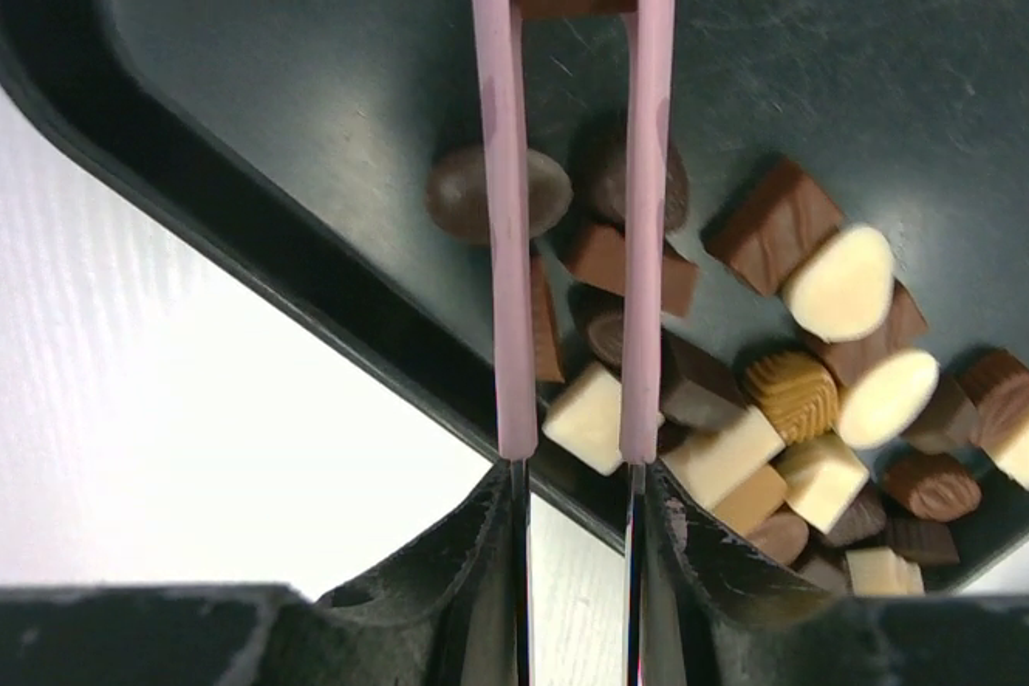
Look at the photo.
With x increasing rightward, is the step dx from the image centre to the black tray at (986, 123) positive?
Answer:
Yes.
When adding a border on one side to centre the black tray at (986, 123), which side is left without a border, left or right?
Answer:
Left.
